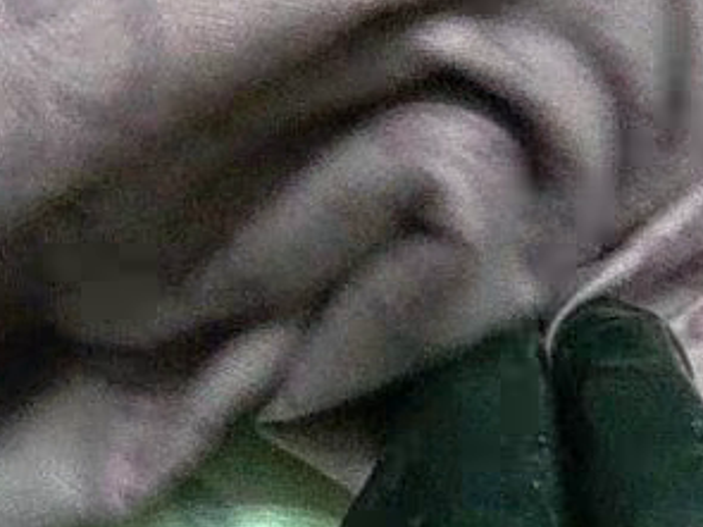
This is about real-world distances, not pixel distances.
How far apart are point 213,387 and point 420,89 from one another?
0.098ft

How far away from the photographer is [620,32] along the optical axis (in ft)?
0.251

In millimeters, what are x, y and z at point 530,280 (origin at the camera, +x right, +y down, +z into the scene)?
(14, 1, 75)

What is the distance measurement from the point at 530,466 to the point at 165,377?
0.034 m

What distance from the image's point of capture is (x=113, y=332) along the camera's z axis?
8.1 centimetres

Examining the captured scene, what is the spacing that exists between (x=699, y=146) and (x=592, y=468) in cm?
3.8

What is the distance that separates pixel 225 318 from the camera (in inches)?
3.12

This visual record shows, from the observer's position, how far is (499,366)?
71 mm

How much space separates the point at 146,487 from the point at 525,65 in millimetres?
47

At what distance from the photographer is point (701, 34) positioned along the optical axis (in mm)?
83

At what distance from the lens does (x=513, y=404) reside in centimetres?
6.8

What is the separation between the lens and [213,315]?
0.079 m

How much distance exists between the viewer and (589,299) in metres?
0.082

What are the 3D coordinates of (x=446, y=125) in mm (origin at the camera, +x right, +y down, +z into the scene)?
(7, -10, 69)

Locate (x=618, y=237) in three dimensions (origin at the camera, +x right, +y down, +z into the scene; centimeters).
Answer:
(2.5, -0.2, 8.8)

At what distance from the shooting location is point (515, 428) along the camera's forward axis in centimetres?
6.7
